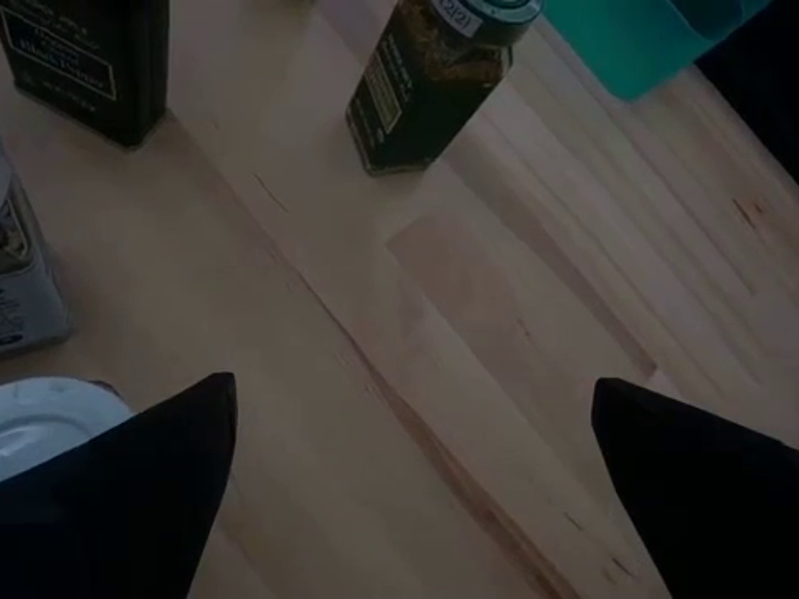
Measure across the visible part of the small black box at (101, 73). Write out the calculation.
True span ≈ 6.4 cm
Endpoints: (14, 73), (165, 73)
Span in pixels = 165 - 14 = 151 px
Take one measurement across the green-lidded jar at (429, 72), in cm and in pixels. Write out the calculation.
True span ≈ 5.2 cm
Endpoints: (378, 44), (481, 101)
Span in pixels = √((481 - 378)² + (101 - 44)²) = 118 px
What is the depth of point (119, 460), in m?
0.07
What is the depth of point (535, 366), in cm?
28.1
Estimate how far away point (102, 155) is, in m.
0.24
